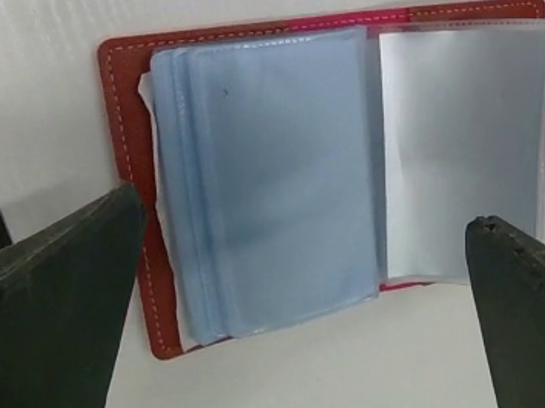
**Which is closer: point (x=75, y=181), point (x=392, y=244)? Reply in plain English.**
Point (x=75, y=181) sits closer.

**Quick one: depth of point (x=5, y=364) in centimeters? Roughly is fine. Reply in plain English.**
About 10 centimetres from the camera.

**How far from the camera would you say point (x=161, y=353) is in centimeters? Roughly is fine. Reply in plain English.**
Depth: 21 centimetres.

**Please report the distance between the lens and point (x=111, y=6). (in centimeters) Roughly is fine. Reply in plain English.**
Close to 17 centimetres.

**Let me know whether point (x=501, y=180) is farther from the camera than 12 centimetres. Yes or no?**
Yes.

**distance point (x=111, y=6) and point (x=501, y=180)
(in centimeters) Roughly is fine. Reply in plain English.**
~14 centimetres

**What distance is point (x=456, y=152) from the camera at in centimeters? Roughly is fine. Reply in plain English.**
It's roughly 21 centimetres from the lens.

